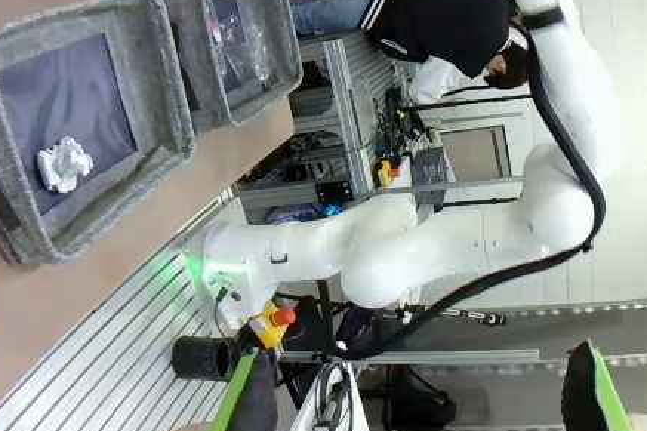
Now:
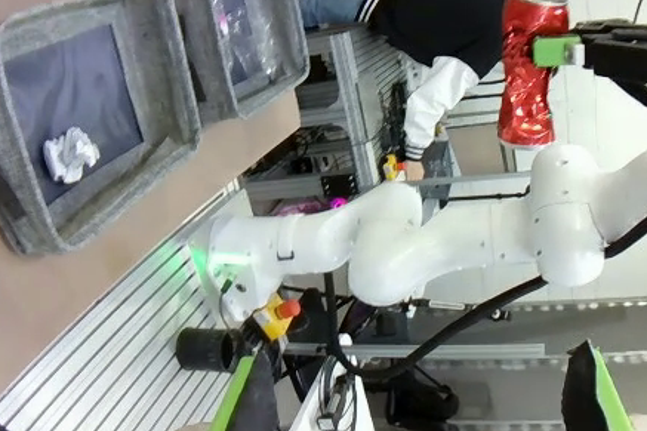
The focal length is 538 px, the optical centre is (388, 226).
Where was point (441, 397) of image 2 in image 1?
[439, 403]
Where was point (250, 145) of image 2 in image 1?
[244, 153]
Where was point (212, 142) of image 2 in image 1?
[206, 150]
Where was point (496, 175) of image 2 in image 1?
[491, 180]
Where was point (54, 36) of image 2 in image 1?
[47, 44]
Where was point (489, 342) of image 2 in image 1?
[485, 348]
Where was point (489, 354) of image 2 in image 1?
[485, 359]
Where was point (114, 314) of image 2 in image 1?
[110, 323]
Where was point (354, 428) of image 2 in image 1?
out of view
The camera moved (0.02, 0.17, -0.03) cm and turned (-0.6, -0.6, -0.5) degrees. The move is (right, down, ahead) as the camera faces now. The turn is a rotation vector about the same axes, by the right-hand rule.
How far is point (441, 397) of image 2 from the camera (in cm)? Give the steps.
Same point in image 1: (439, 403)
Lens distortion: small
Without the rotation = (439, 403) rotated by (0.6, 0.6, 0.5) degrees = (443, 397)
Disparity in x = 443 - 441 = 2 px, too small to triangulate
Depth ≈ 282.9 cm
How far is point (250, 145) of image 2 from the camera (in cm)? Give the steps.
Same point in image 1: (244, 153)
Lens distortion: small
Without the rotation = (244, 153) rotated by (0.6, 0.6, 0.5) degrees = (250, 146)
Disparity in y = 146 - 145 = 1 px, too small to triangulate
Depth ≈ 91.1 cm
